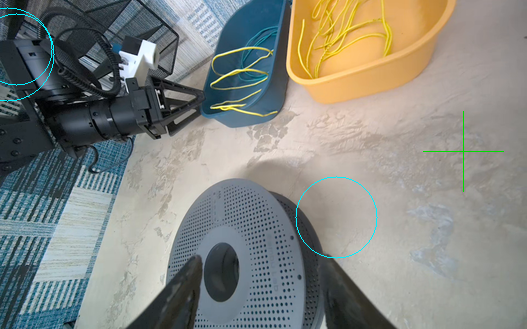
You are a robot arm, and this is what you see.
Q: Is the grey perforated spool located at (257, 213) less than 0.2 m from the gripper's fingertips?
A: yep
